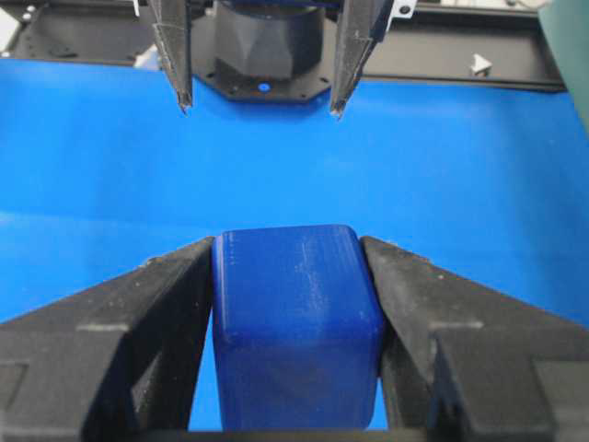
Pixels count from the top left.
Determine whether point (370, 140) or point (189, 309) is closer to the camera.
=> Point (189, 309).
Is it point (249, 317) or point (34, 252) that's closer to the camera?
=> Point (249, 317).
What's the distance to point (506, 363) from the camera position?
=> 7.9 centimetres.
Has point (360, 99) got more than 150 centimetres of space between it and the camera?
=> Nope.
